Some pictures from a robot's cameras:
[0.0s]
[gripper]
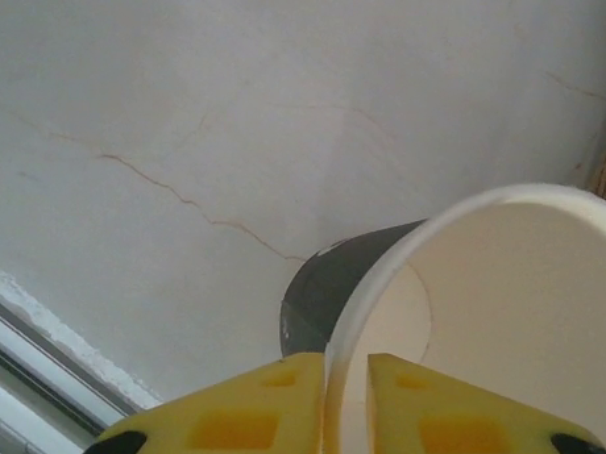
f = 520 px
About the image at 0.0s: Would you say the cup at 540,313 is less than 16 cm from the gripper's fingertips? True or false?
True.
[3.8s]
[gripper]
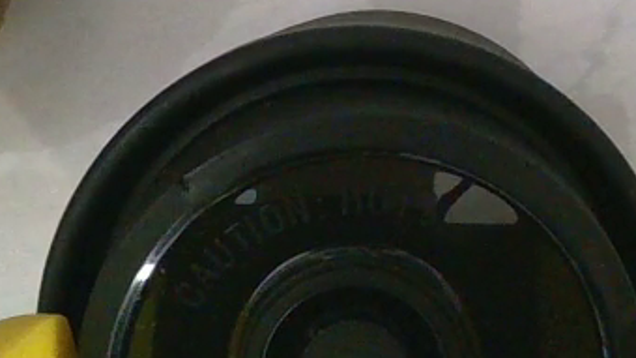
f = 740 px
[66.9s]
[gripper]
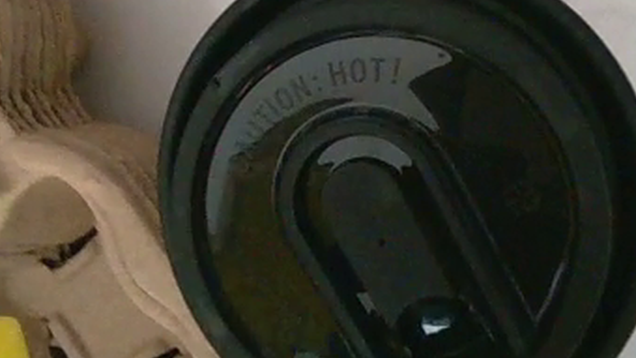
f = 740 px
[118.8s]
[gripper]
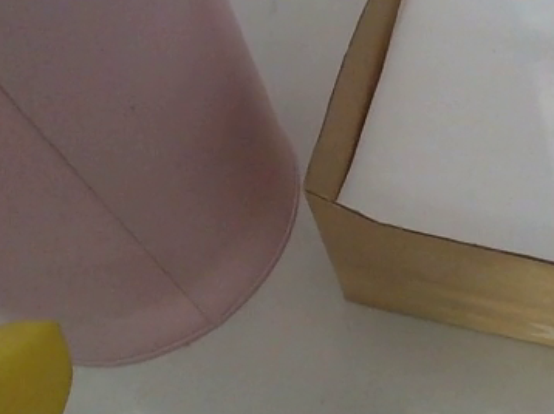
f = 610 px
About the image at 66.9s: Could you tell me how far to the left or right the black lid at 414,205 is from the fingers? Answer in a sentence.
I'd say 0.8 cm right.
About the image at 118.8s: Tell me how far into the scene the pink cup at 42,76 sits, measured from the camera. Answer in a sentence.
I'd say 9.9 cm.
